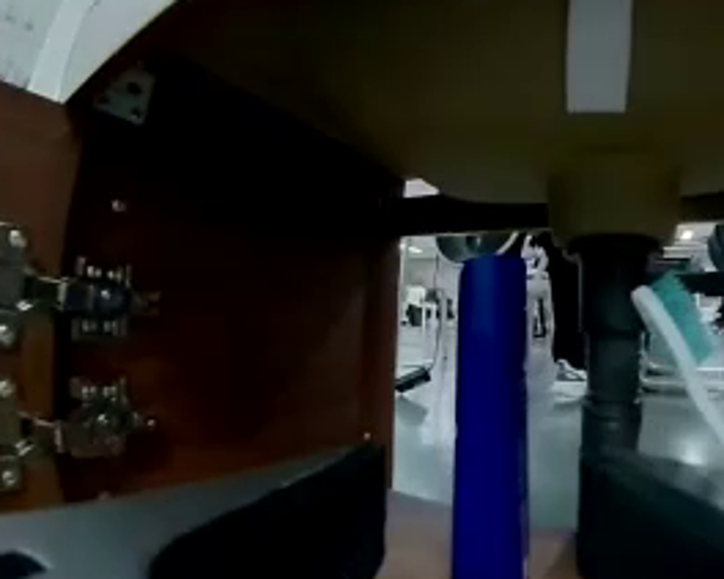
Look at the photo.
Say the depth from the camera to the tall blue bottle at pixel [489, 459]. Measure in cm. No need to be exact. Around 14 centimeters
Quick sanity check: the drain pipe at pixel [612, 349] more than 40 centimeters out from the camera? Nope
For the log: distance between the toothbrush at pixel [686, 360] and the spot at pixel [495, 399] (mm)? Around 70 millimeters
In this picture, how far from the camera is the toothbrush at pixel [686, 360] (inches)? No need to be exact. Around 4 inches
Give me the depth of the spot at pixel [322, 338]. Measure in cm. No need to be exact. Around 44 centimeters
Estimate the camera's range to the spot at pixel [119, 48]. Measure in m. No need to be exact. Around 0.16 meters
